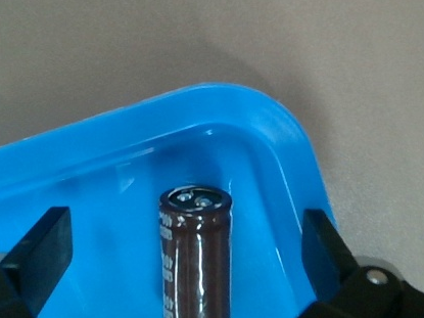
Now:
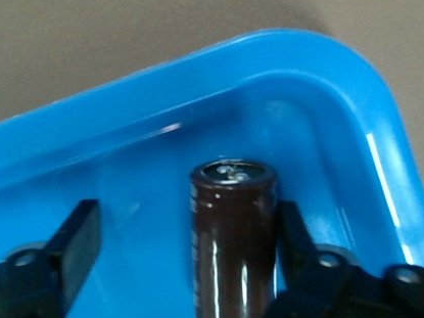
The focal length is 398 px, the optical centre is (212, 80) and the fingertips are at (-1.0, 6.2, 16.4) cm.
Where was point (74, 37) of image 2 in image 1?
[44, 74]
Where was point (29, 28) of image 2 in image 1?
[4, 65]
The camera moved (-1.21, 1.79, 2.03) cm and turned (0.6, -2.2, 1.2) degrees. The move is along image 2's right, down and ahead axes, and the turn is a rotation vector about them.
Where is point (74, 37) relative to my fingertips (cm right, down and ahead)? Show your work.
Same point in image 1: (44, 74)
Lens distortion: small
With the camera's turn undone = (44, 74) rotated by (-0.6, 2.2, -1.2) degrees = (62, 82)
Parallax in y = 82 - 37 = 45 px
Pixels from centre = 82 - 80 = 2 px
Depth = (focal length * move down - pixels from centre * move ahead) / parallax = (398 * 1.79 - 2 * 2.03) / 45 = (712.42 - 4.06) / 45 = 708.36 / 45 = 15.7 cm
Right of the camera = (x - centre x) * depth / focal length = (74 - 212) * 15.7 / 398 = -5.4 cm
Down from the camera = (y - centre y) * depth / focal length = (37 - 80) * 15.7 / 398 = -1.7 cm
From the fingertips = (right, down, depth) - fingertips = (-5.4, -1.7, 15.7) - (-1.0, 6.2, 16.4) = (-4.4, -7.9, -0.7) cm
Is that point where the fingertips would close? no
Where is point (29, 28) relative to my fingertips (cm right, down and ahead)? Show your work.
Same point in image 1: (4, 65)
Lens distortion: small
With the camera's turn undone = (4, 65) rotated by (-0.6, 2.2, -1.2) degrees = (23, 74)
Parallax in y = 74 - 28 = 46 px
Pixels from centre = 74 - 80 = -6 px
Depth = (focal length * move down - pixels from centre * move ahead) / parallax = (398 * 1.79 - (-6) * 2.03) / 46 = (712.42 - (-12.18)) / 46 = 724.6 / 46 = 15.8 cm
Right of the camera = (x - centre x) * depth / focal length = (29 - 212) * 15.8 / 398 = -7.3 cm
Down from the camera = (y - centre y) * depth / focal length = (28 - 80) * 15.8 / 398 = -2.1 cm
From the fingertips = (right, down, depth) - fingertips = (-7.3, -2.1, 15.8) - (-1.0, 6.2, 16.4) = (-6.3, -8.3, -0.6) cm
Is that point where the fingertips would close? no
